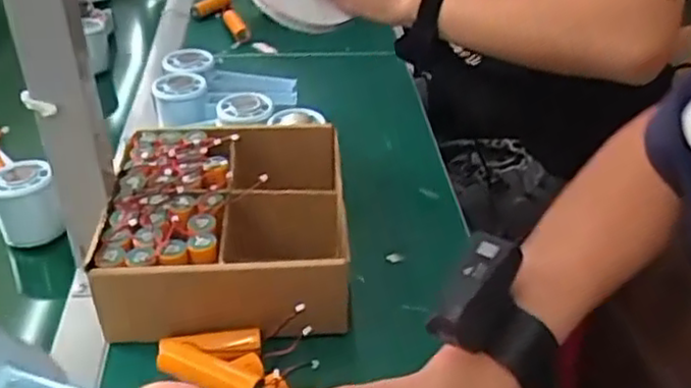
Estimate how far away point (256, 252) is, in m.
0.547
